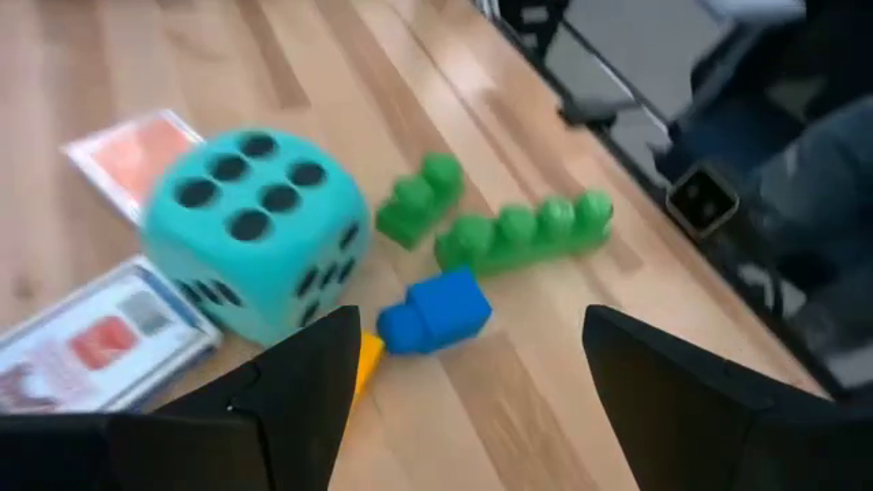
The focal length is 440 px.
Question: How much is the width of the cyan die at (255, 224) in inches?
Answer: 4.0 inches

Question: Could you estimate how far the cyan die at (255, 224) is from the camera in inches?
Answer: 7.3 inches

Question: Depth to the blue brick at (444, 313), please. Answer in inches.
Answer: 9.3 inches

